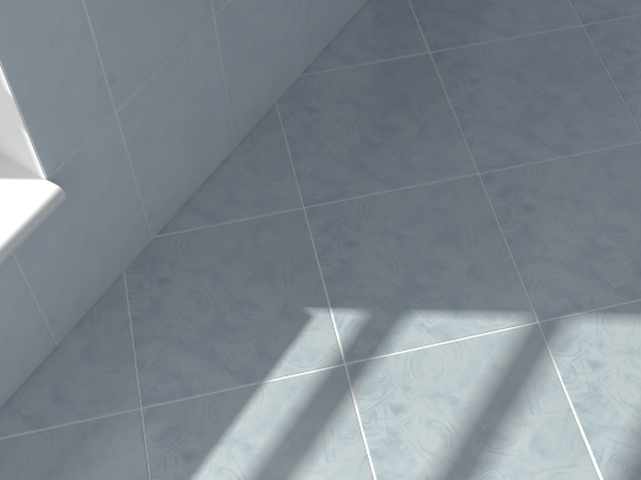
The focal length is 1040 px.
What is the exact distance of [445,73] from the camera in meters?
2.09

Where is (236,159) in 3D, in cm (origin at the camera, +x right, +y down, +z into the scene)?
(-16, -15, 198)

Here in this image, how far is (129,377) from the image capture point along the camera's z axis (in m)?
1.72

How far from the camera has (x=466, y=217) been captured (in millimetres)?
1879

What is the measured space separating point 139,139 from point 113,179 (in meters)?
0.08

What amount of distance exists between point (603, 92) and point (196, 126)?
0.81m

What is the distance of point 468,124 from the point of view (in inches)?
79.1

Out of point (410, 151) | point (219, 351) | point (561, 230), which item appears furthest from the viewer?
point (410, 151)

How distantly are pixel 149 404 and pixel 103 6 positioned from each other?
0.63m

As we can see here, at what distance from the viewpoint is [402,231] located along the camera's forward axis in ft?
6.13

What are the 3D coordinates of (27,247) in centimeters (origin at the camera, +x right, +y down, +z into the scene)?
(-43, 1, 157)

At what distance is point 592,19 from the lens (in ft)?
7.12

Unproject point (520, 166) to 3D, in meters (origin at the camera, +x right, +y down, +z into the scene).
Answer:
(0.38, -0.14, 1.94)

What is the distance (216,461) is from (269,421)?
10cm

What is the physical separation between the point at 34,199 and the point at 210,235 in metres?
0.43

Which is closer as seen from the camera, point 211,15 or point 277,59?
point 211,15

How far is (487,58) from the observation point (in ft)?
6.94

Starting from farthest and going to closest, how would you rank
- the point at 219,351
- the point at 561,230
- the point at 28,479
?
the point at 561,230 → the point at 219,351 → the point at 28,479

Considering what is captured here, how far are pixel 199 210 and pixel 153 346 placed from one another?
290mm

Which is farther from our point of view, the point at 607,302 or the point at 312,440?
the point at 607,302

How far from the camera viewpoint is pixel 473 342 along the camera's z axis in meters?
1.73

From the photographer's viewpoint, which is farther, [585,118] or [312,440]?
[585,118]

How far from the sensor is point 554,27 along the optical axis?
2159 mm
